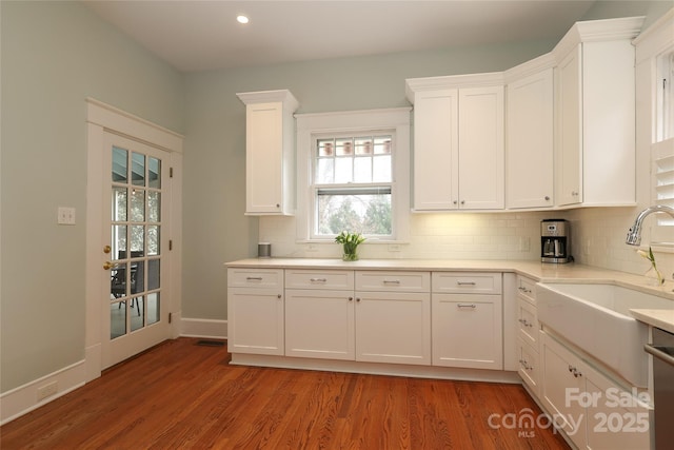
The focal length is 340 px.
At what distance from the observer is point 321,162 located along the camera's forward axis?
11.8 ft

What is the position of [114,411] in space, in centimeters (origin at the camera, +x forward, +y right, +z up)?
(224, -148, -124)

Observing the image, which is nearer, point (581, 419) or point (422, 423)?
point (581, 419)

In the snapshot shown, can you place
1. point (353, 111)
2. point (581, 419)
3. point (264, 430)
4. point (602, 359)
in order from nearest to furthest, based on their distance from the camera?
point (602, 359) → point (581, 419) → point (264, 430) → point (353, 111)

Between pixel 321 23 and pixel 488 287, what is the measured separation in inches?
102

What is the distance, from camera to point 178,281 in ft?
12.4

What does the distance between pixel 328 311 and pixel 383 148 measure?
68.0 inches

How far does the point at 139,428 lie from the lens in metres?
2.05

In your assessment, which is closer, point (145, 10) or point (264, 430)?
point (264, 430)

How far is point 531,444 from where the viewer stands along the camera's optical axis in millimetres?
1879

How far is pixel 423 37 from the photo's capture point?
314 cm

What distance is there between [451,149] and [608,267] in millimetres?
1453

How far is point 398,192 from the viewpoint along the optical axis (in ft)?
11.0

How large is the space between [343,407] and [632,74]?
2.88m

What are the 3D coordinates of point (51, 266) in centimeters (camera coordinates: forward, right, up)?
(240, -203, -29)

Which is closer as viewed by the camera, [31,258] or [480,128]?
[31,258]

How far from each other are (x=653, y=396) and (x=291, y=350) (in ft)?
7.62

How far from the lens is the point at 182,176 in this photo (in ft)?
12.5

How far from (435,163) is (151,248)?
2.91 meters

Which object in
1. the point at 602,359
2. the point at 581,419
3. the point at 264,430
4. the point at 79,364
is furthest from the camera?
the point at 79,364

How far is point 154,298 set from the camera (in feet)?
11.4

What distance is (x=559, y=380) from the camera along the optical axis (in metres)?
1.84

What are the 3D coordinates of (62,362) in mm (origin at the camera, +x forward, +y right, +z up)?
(2475, -2011, -1003)
